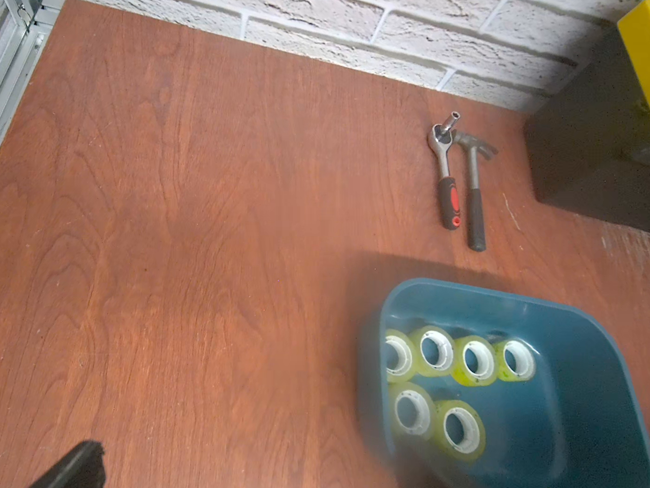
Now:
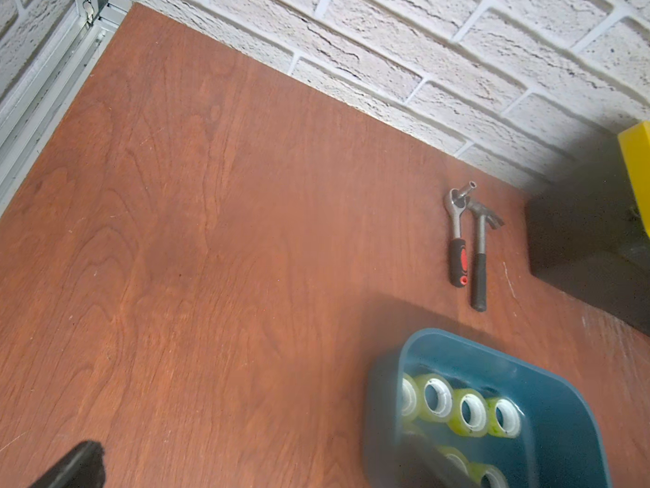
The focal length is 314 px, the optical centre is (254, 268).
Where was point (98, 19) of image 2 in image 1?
[33, 24]
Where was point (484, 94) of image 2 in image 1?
[456, 11]
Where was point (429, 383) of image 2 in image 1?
[426, 336]
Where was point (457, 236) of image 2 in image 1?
[446, 174]
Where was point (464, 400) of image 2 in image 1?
[467, 348]
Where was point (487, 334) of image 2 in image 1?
[490, 274]
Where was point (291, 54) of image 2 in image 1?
[238, 16]
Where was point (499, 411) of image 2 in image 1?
[510, 354]
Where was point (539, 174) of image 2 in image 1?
[535, 89]
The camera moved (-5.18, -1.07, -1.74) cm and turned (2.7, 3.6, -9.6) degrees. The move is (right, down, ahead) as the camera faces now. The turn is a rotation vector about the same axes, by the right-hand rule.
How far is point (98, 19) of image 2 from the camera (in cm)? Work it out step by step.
Same point in image 1: (33, 24)
Lens distortion: small, but non-square pixels can throw off triangulation
Depth by eye: about 43.8 cm
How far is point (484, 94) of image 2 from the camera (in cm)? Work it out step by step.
Same point in image 1: (456, 11)
Lens distortion: small, but non-square pixels can throw off triangulation
Depth by eye: about 45.9 cm
